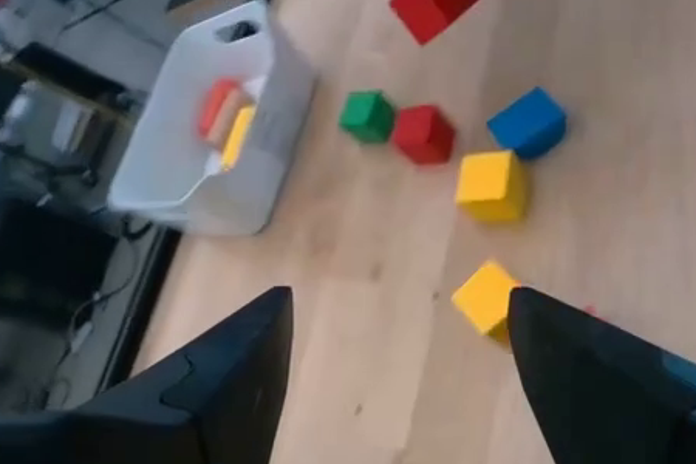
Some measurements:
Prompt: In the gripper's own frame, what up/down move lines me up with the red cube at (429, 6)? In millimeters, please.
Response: up: 67

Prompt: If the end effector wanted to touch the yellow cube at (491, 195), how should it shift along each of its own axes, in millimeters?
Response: right: 67, down: 23 and forward: 174

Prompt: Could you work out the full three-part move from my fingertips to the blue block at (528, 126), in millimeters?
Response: right: 92, up: 12 and forward: 200

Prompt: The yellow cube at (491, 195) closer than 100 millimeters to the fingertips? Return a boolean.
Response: False

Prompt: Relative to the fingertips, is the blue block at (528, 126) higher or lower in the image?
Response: Higher

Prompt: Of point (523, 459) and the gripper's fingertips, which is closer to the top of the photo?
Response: The gripper's fingertips

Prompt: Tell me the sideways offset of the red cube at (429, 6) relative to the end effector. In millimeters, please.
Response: right: 13

